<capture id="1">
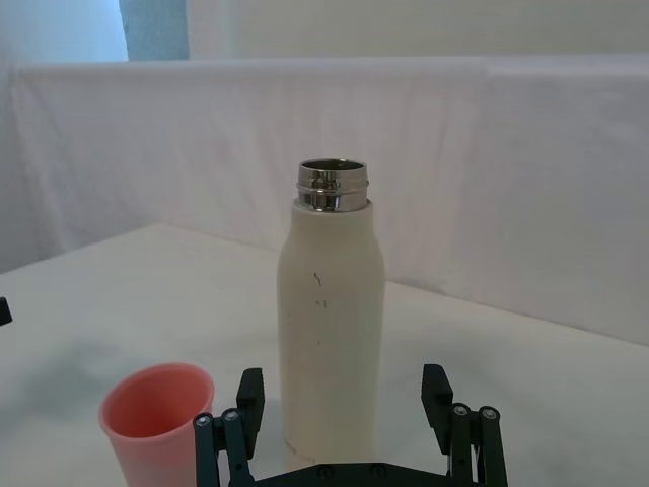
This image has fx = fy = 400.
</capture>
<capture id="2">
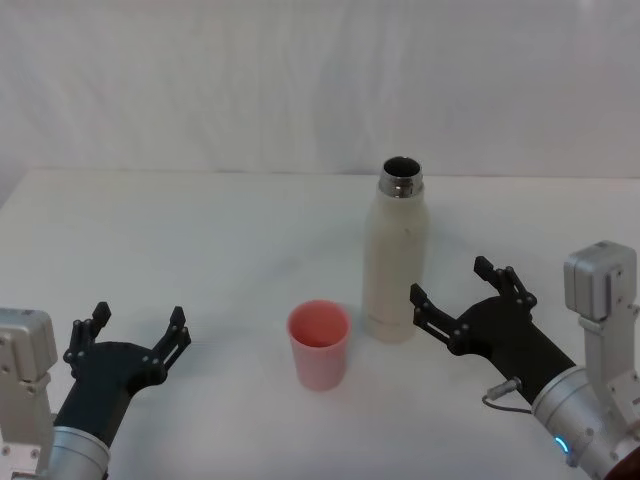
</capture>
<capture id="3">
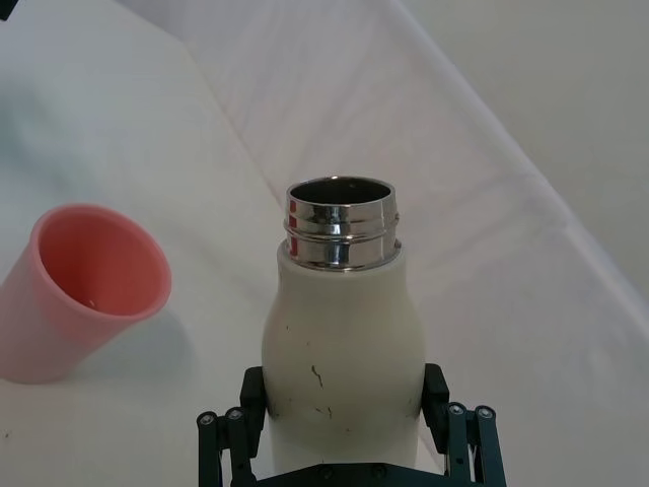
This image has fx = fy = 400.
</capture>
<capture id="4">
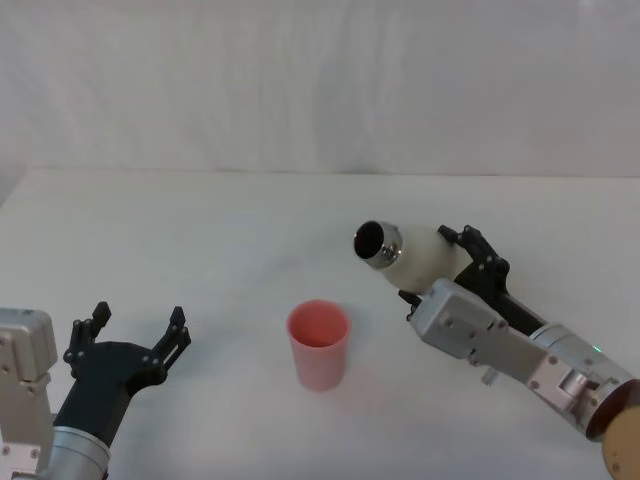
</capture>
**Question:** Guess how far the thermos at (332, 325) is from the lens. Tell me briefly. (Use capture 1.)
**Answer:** 22.5 cm.

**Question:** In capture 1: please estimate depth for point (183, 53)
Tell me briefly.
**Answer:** 100.1 cm or so.

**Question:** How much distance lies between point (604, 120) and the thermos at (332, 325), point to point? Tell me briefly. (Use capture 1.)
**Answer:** Roughly 36.2 cm.

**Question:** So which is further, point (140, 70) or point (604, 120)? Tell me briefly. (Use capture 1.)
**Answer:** Point (140, 70) is the farther one.

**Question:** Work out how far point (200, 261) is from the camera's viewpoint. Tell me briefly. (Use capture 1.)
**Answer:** That's 65.7 cm.

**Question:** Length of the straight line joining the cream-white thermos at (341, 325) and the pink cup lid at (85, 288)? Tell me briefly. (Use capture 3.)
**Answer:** Just about 17.3 cm.

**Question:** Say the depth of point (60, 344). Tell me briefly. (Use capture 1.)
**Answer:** Point (60, 344) sits about 44.0 cm away.

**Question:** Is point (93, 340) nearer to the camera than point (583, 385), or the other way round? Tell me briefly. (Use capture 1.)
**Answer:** The nearer one is point (583, 385).

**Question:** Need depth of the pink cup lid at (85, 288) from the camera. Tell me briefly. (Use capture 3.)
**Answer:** That's 22.9 cm.

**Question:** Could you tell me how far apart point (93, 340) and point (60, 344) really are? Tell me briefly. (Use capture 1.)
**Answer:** approx 3.4 cm

